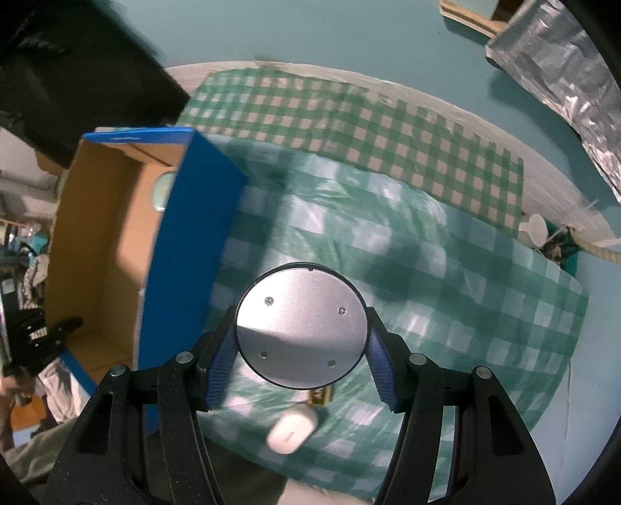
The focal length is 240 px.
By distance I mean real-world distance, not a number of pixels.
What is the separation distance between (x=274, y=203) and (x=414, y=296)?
17.2 centimetres

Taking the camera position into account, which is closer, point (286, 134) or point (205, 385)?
point (205, 385)

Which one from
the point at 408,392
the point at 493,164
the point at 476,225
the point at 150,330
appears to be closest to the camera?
the point at 408,392

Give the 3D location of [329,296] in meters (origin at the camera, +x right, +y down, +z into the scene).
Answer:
(0.012, 0.019, 0.099)

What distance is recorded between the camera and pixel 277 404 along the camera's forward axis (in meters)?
0.23

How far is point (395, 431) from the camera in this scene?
0.20 meters

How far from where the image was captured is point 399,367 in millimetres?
72

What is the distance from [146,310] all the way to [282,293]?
123 mm

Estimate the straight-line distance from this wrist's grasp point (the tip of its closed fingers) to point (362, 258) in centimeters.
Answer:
11.8

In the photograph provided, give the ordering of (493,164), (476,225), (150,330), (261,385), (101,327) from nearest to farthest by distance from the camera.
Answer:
1. (150,330)
2. (476,225)
3. (261,385)
4. (101,327)
5. (493,164)

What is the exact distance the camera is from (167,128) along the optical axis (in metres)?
0.15

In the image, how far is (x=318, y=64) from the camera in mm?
550

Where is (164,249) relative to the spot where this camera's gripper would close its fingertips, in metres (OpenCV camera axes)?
(-0.102, -0.038, 0.028)

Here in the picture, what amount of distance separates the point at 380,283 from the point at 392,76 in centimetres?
59.6

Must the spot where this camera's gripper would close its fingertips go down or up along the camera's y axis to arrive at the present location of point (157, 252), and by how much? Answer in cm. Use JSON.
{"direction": "up", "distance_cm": 3.6}

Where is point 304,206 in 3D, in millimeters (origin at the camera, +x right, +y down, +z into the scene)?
(3, -45, 241)

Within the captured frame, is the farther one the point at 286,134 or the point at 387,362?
the point at 286,134

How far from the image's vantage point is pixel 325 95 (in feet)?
1.91

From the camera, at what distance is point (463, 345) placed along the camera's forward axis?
0.652ft

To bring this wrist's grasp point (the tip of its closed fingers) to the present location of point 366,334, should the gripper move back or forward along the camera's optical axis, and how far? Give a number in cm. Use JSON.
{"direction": "back", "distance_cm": 3.1}

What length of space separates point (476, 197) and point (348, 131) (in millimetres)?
390

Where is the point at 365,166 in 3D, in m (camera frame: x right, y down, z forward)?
(0.163, -0.214, 0.565)

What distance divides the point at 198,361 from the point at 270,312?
37 millimetres

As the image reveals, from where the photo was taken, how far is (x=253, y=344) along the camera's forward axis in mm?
99

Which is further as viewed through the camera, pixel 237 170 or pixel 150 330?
pixel 237 170

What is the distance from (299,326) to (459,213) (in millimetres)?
212

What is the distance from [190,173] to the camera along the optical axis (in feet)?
0.53
